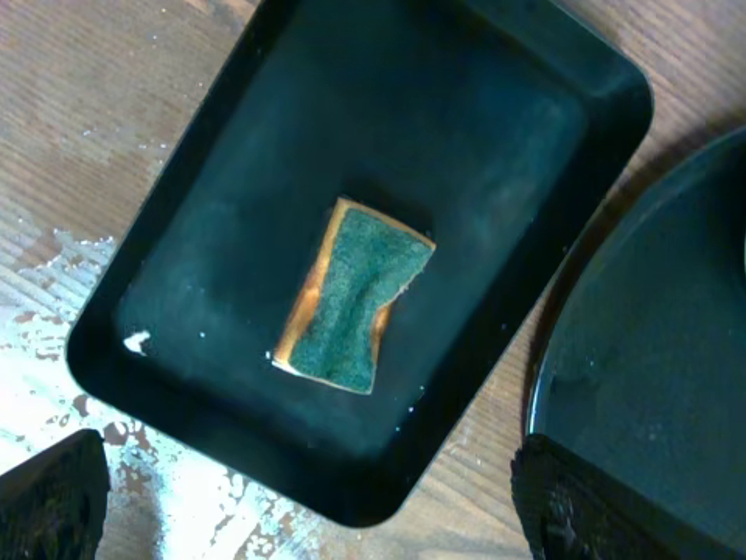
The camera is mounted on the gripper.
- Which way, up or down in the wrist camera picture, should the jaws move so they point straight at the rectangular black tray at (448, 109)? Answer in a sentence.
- To point straight at the rectangular black tray, the robot's hand shifts in its camera picture up.
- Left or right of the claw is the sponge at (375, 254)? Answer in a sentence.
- Relative to the end effector, the sponge falls on the right.
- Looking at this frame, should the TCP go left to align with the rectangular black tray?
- Nope
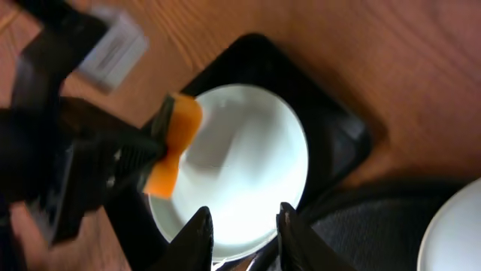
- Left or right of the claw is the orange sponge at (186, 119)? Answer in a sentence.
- Relative to the end effector, the orange sponge falls on the left.
